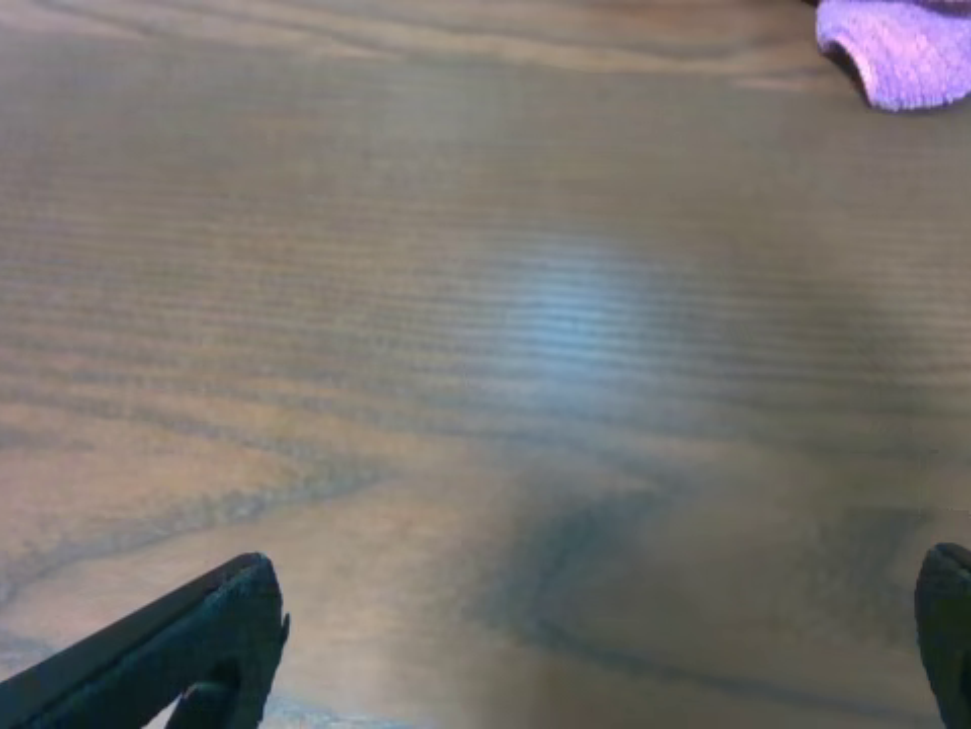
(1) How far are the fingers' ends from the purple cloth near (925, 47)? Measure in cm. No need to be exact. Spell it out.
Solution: twenty-seven centimetres
